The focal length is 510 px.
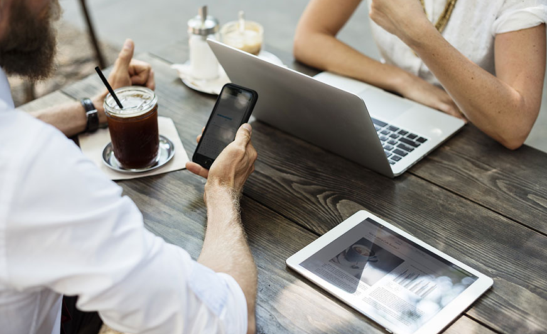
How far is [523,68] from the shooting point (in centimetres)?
122

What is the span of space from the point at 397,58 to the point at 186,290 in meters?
1.15

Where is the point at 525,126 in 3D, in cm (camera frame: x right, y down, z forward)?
(58, -9, 117)

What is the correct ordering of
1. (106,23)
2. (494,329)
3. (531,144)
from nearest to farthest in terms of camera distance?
(494,329)
(531,144)
(106,23)

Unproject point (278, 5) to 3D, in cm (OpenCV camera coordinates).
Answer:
(4, -125, 393)

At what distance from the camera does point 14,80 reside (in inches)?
117

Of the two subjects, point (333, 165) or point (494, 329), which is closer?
point (494, 329)

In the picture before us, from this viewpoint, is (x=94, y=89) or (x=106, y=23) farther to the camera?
(x=106, y=23)

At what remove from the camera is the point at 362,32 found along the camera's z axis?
3585mm

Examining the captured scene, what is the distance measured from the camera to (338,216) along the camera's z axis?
95 centimetres

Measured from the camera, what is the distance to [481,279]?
809 mm

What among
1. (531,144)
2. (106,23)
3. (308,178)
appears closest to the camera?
(308,178)

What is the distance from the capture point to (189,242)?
883 millimetres

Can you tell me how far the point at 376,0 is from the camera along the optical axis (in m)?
1.24

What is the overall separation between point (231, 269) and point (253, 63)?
0.47 metres

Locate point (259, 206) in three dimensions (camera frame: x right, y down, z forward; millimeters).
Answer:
(-27, 76, 972)

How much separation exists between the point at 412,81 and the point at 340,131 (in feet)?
1.34

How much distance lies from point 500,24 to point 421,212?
61 centimetres

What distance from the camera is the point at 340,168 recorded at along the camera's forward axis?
3.54ft

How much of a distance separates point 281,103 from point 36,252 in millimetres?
653

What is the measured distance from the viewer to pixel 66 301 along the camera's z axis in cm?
107

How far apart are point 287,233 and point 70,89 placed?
2.59 ft

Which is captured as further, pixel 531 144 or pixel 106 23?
pixel 106 23
